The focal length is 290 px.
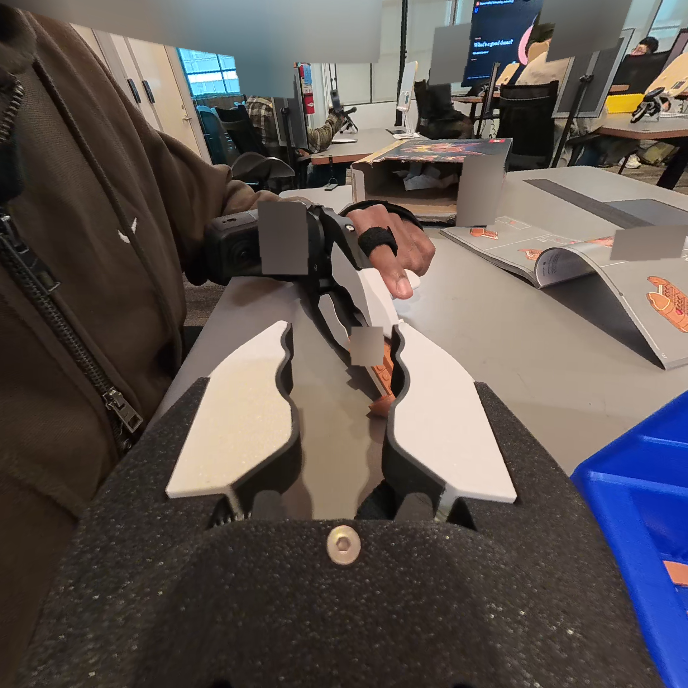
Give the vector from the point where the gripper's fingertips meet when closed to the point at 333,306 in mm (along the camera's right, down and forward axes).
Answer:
(-8, -23, 100)

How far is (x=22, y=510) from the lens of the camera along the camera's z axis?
141 millimetres

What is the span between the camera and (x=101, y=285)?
19.6 cm

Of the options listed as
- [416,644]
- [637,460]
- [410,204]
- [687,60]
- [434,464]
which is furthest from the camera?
[687,60]

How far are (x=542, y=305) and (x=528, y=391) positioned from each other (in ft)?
0.421

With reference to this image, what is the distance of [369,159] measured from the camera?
55.8 centimetres

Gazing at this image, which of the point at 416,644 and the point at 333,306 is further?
the point at 333,306

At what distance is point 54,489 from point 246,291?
26.0 centimetres

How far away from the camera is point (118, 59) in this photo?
7.301 ft

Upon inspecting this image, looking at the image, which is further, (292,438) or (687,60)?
(687,60)

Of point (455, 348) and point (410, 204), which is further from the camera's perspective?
point (410, 204)

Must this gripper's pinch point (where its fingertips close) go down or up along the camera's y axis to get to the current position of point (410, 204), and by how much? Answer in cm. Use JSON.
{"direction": "up", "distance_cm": 26.7}

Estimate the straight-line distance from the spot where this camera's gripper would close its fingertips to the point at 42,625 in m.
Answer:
0.122

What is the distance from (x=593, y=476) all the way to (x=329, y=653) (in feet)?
0.450

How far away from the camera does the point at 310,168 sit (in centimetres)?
182.2

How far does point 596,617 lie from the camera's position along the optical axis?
0.046 meters

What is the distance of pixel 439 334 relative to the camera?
277mm

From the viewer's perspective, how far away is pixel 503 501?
0.201 feet

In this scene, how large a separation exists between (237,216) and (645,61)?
174.87 inches

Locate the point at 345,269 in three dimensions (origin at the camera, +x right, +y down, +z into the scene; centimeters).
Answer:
(0.1, -5.6, 21.5)

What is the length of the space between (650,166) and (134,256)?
18.475 feet

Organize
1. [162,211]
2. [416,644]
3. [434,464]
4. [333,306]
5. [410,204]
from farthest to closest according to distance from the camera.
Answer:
[410,204], [162,211], [333,306], [434,464], [416,644]

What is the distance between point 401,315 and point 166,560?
0.921 feet

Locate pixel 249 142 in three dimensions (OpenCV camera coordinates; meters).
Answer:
(-0.600, -1.282, 1.840)

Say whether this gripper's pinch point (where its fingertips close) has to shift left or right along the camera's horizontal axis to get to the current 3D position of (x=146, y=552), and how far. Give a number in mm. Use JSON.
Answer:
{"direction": "left", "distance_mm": 35}

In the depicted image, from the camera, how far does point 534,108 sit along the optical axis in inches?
68.04

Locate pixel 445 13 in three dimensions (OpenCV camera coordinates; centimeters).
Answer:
(172.6, -560.4, 488.8)
